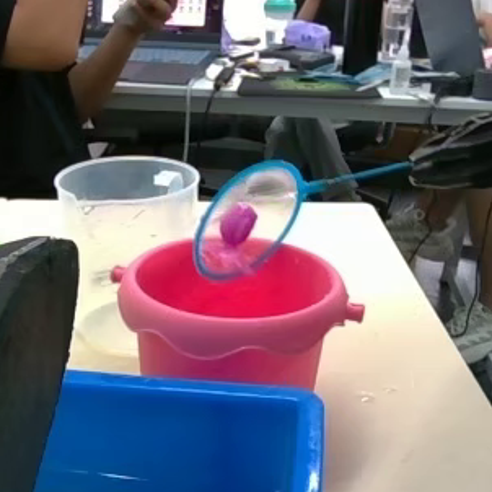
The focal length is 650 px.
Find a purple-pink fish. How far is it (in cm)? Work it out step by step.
Location: (237, 220)
Opposite edges: (225, 245), (246, 203)
Span in the image = sqrt((246 - 225)^2 + (245 - 203)^2) = 47 px
True span ≈ 2.7 cm
Distance from the camera = focal length * true span / span in the image = 650 * 2.7 / 47 = 37.3 cm
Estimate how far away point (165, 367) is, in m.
0.306
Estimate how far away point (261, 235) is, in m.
0.371
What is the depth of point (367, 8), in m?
1.270
